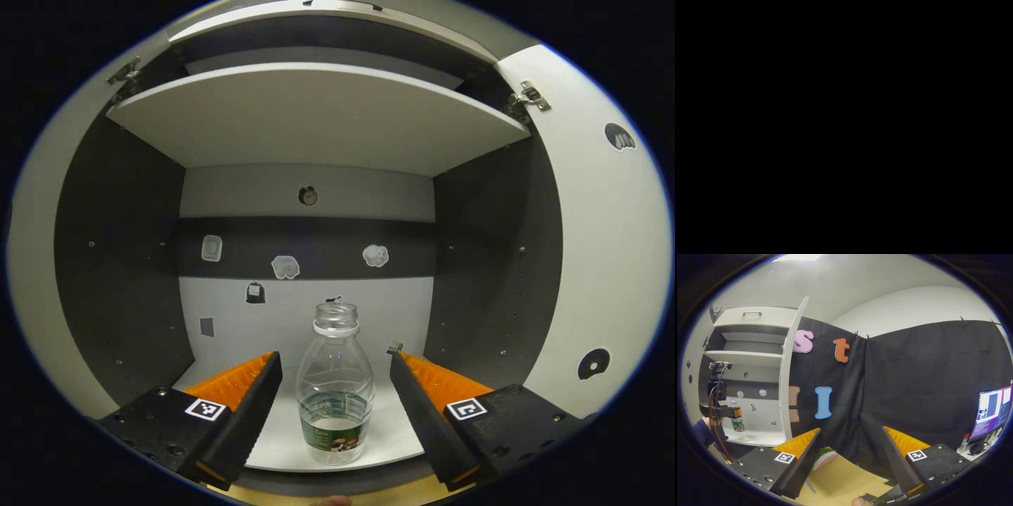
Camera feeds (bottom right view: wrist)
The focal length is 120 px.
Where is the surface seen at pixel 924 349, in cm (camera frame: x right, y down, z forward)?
(66.9, -29.6, 74.1)

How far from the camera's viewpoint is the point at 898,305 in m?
1.169

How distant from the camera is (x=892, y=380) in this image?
943 millimetres

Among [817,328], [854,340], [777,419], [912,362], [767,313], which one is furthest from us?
[854,340]

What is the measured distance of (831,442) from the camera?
3.062ft

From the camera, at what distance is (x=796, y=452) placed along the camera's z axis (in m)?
0.080

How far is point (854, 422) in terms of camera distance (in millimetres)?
1094

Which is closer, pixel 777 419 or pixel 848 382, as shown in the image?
pixel 777 419

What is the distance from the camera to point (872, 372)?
1.127 metres

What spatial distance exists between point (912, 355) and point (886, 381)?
1.193ft

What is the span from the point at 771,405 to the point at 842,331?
1046 mm

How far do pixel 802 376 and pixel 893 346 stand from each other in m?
0.907

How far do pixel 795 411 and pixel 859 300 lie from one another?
7.590 feet

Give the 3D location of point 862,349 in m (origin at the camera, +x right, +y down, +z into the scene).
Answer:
(0.203, -0.408, 1.236)

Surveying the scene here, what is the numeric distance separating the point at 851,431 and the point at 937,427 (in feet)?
2.760

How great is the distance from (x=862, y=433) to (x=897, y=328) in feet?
4.892

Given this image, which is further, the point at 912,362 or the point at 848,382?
the point at 848,382

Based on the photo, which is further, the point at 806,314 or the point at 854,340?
the point at 806,314

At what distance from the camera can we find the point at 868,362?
1.192 meters

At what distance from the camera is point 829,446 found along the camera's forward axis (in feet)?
3.003

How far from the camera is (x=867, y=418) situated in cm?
105.8

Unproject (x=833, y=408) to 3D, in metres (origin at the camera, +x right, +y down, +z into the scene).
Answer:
(-0.112, 0.300, 0.986)

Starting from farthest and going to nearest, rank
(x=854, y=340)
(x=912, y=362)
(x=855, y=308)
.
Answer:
(x=855, y=308), (x=854, y=340), (x=912, y=362)
